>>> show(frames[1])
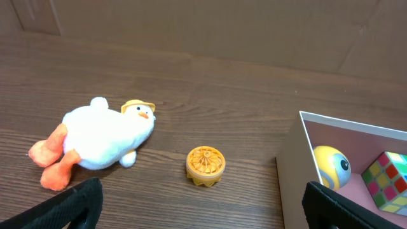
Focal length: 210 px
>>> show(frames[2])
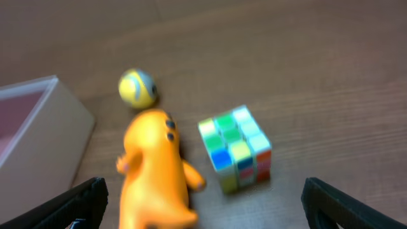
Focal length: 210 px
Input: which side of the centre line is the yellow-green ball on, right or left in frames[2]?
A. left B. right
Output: A.
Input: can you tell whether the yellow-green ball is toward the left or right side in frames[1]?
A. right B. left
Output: A.
